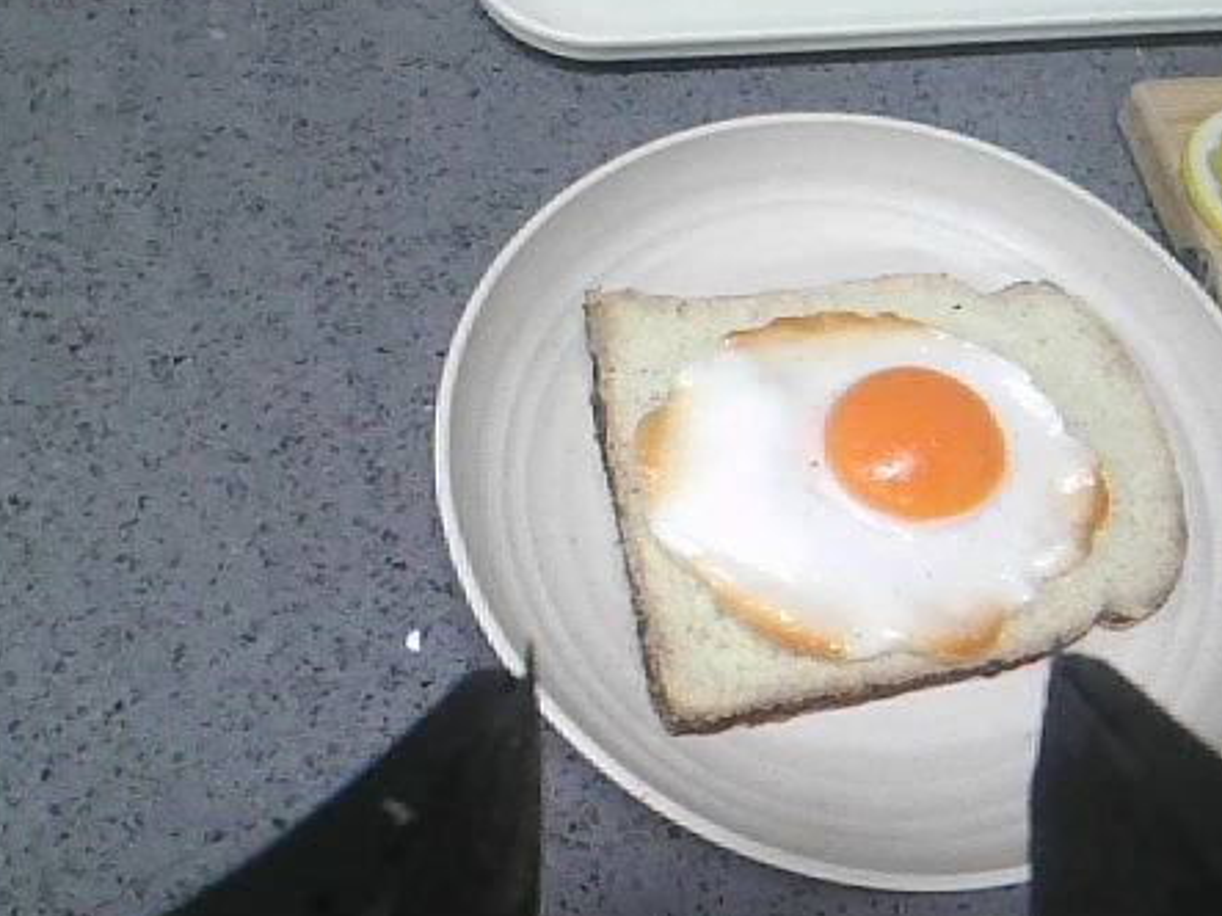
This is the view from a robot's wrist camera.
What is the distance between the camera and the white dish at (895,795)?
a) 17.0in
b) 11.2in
b
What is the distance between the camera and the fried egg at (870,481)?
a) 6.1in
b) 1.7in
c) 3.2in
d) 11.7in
d
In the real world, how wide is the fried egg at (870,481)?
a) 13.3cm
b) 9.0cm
b
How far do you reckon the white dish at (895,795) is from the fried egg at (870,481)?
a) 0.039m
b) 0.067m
b
